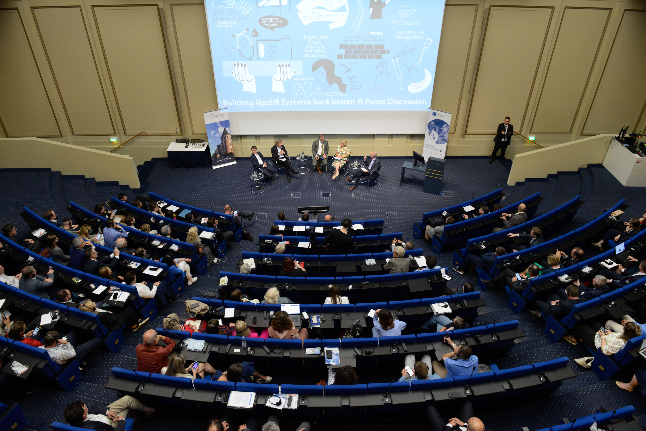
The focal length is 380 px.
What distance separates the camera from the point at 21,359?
478 cm

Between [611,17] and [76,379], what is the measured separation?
14125 millimetres

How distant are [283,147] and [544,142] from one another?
8.02 metres

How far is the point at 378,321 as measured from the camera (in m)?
5.54

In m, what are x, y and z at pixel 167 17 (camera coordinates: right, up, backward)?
(-4.15, 5.29, -10.14)

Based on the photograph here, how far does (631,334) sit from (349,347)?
3604mm

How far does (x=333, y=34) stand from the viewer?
33.2ft

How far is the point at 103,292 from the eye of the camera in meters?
6.10

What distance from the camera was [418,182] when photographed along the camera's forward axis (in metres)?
11.0

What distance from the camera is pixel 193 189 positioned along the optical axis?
10.7 meters

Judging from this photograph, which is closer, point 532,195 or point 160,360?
point 160,360

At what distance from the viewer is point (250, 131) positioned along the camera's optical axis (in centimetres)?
1159

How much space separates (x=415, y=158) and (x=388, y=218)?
2068 mm

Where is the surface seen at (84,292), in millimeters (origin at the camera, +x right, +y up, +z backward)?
(-3898, -1259, -6207)

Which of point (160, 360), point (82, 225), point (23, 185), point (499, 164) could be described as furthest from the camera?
point (499, 164)

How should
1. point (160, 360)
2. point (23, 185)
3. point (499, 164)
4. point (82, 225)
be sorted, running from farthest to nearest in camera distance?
point (499, 164)
point (23, 185)
point (82, 225)
point (160, 360)

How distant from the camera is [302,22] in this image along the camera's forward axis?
32.7ft

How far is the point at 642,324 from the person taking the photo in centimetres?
543

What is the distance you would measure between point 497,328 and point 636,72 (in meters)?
10.0

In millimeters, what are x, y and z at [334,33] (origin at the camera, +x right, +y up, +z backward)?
(315, 4833, -10109)

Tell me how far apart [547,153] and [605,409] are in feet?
24.2

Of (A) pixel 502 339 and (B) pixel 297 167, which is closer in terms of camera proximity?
(A) pixel 502 339

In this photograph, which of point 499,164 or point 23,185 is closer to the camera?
point 23,185
